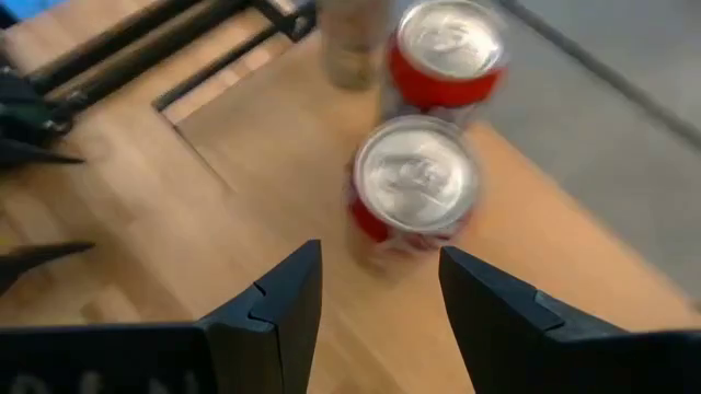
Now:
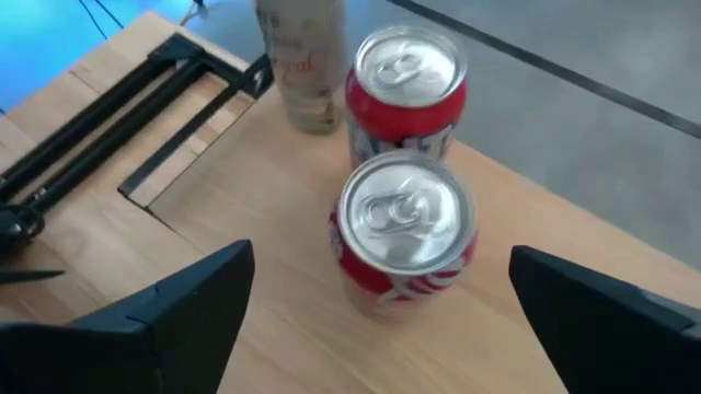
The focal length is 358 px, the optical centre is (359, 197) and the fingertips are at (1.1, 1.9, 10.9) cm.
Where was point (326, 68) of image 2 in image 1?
[370, 25]
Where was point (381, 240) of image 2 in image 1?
[390, 194]
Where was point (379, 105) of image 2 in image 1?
[414, 70]
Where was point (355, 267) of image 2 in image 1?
[361, 214]
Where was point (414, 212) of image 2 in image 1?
[425, 174]
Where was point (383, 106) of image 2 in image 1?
[418, 72]
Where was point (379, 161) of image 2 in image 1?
[403, 123]
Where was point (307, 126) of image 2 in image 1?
[340, 78]
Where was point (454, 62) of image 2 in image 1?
[497, 42]
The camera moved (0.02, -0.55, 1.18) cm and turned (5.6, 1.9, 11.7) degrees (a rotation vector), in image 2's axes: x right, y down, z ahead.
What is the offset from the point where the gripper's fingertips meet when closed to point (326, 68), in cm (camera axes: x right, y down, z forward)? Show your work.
Match in image 1: (370, 25)
Lens distortion: small
Without the rotation = (370, 25) rotated by (-5.6, -1.9, -11.7) degrees = (328, 68)
Parallax in x = 328 − 326 = 2 px, too small to triangulate
Depth by eye ≈ 24.2 cm
Right of the camera = (x − centre x) × depth ÷ focal length = (326 − 359) × 24.2 ÷ 358 = -2.2 cm
Down from the camera = (y − centre y) × depth ÷ focal length = (68 − 197) × 24.2 ÷ 358 = -8.7 cm
From the fingertips = (right, down, depth) − fingertips = (-2.2, -8.7, 24.2) − (1.1, 1.9, 10.9) = (-3.3, -10.6, 13.3) cm
Would closing now pinch that exact spot? no
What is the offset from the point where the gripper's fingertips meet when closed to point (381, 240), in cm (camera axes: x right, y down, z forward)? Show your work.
Match in image 1: (390, 194)
Lens distortion: small
Without the rotation = (390, 194) rotated by (-5.6, -1.9, -11.7) degrees = (381, 224)
Parallax in y = 224 − 240 = -16 px
Pixels from centre = 224 − 197 = 27 px
Depth = (focal length × move down − pixels from centre × move ahead) ÷ parallax = (358 × (-0.55) − 27 × 1.18) ÷ (-16) = (-196.9 − 31.86) ÷ (-16) = -228.76 ÷ (-16) = 14.3 cm
Right of the camera = (x − centre x) × depth ÷ focal length = (381 − 359) × 14.3 ÷ 358 = 0.9 cm
Down from the camera = (y − centre y) × depth ÷ focal length = (240 − 197) × 14.3 ÷ 358 = 1.7 cm
From the fingertips = (right, down, depth) − fingertips = (0.9, 1.7, 14.3) − (1.1, 1.9, 10.9) = (-0.2, -0.2, 3.4) cm
Would closing now pinch that exact spot? no
